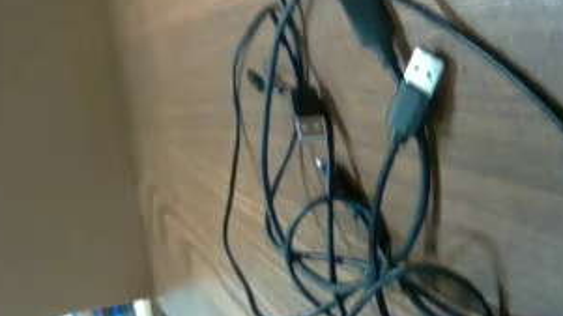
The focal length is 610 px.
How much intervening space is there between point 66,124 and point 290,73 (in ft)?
2.219

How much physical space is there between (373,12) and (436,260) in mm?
99

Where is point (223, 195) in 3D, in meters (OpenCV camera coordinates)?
(-0.047, 0.031, 0.498)

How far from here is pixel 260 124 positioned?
1.270 ft

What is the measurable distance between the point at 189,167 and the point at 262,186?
22.9 cm

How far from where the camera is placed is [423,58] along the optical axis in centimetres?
20.8

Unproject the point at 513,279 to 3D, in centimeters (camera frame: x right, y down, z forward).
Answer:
(7.5, 3.9, 19.4)

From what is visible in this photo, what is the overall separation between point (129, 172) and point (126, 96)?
5.23 inches

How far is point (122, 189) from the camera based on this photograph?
3.155 feet

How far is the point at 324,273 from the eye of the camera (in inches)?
13.24

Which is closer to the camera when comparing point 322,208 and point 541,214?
point 541,214

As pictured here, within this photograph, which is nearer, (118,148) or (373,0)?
(373,0)

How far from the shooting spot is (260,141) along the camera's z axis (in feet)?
1.285

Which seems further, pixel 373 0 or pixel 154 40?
pixel 154 40

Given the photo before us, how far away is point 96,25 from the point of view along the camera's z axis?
0.923 m

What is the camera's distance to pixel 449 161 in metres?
0.214

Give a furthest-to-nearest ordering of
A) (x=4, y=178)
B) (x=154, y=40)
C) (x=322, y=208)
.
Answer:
(x=4, y=178), (x=154, y=40), (x=322, y=208)

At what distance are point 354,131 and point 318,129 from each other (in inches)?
1.33

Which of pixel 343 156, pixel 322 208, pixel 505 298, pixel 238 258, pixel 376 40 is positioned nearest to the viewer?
pixel 505 298

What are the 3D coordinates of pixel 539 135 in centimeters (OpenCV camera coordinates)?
(7.5, -0.6, 17.3)

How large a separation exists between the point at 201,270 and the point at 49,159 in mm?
398

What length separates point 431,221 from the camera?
0.232 m

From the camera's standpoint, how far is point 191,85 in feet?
1.752
